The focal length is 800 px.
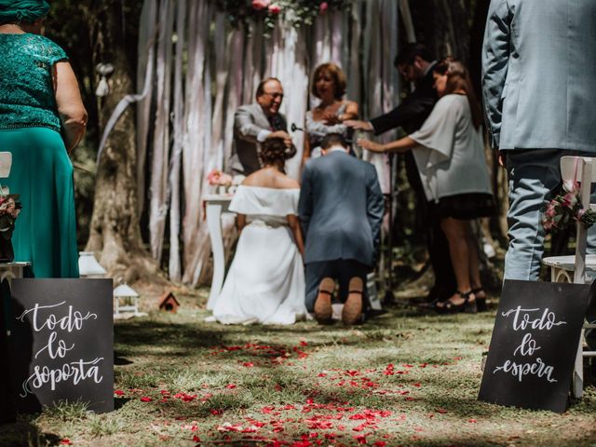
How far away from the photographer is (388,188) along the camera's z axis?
7.32 metres

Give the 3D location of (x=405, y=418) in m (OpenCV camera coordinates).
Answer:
(0.40, 0.73, 3.00)

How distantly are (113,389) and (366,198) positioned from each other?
10.8 feet

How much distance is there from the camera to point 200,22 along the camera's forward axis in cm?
738

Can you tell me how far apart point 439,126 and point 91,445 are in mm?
4179

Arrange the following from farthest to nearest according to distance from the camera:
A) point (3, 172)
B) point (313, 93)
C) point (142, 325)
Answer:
point (313, 93) → point (142, 325) → point (3, 172)

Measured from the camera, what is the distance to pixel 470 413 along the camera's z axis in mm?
3068

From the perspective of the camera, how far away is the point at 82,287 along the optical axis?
307 centimetres

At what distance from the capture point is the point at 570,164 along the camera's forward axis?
125 inches

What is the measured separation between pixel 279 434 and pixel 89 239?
14.6ft

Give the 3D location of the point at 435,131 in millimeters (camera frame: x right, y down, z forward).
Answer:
(1053, -703, 6168)

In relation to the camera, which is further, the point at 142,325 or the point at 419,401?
the point at 142,325

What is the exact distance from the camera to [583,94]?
11.5 ft

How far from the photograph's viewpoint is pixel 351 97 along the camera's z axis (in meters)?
7.47

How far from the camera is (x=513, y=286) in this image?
324 cm

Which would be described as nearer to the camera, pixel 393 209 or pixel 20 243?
pixel 20 243

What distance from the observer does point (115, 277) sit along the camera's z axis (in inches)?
260

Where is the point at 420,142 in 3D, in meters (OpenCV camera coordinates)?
(0.95, -0.63, 6.21)

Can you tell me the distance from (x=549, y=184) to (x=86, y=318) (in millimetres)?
2036

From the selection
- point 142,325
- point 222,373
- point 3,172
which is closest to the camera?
point 3,172

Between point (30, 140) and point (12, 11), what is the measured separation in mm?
578

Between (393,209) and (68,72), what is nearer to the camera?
(68,72)

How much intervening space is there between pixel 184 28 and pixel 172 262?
2.14 meters
